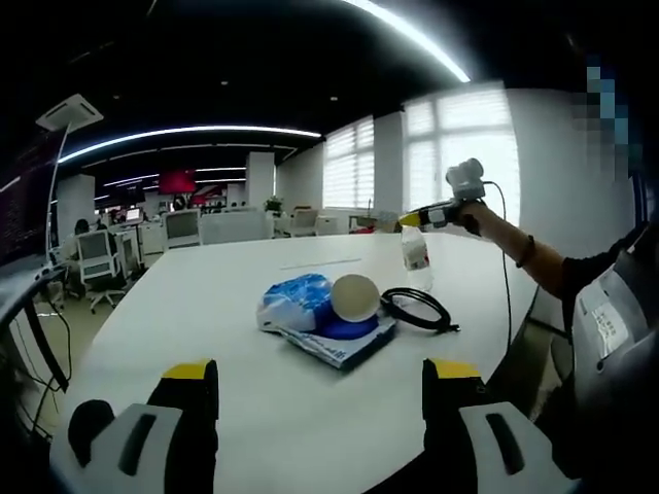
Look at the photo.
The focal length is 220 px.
What's the range from the camera to the surface at <333, 260>? Roughly is fine.
0.8 m.

how far between the surface at <333, 260> and the surface at <273, 184>
Roughly is fine.
5.7 m.

What margin of depth does the surface at <201, 298> have over the surface at <311, 442>? Roughly is fine.
0.3 m.

How far away from the viewer does the surface at <273, 184> sit? Roughly is fine.
5.8 m.

How far away does the surface at <388, 240> sit from the point where this was shot? Roughly is fine.
1.3 m.

Depth of the surface at <174, 138> from the viewer? Roughly is fine.
3.4 m.

How far off is the surface at <503, 188> from whoever took this picture? Roughly is fine.
1.6 m.

